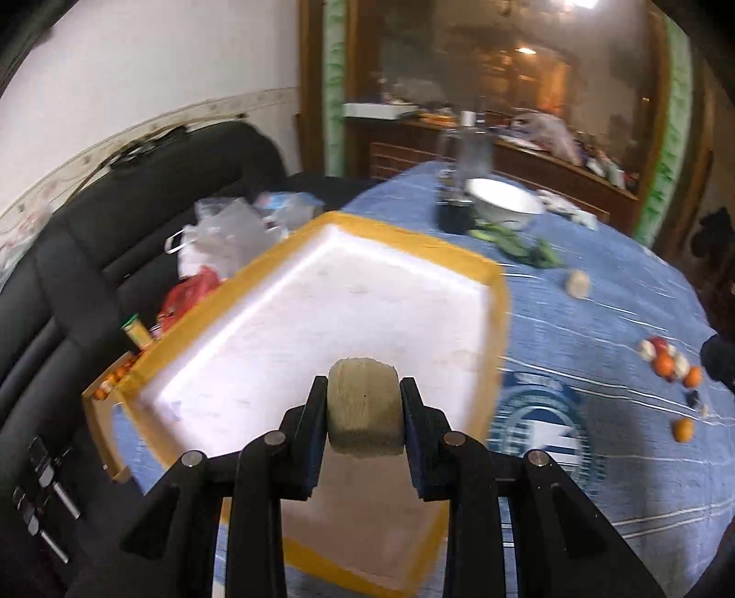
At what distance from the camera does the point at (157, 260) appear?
approx. 0.634 m
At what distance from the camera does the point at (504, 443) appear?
approx. 0.177 m
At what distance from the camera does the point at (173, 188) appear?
approx. 0.661 m
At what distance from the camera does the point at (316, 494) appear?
approx. 0.151 m
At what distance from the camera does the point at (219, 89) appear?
approx. 0.782 m
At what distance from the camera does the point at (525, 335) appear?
approx. 0.255 m
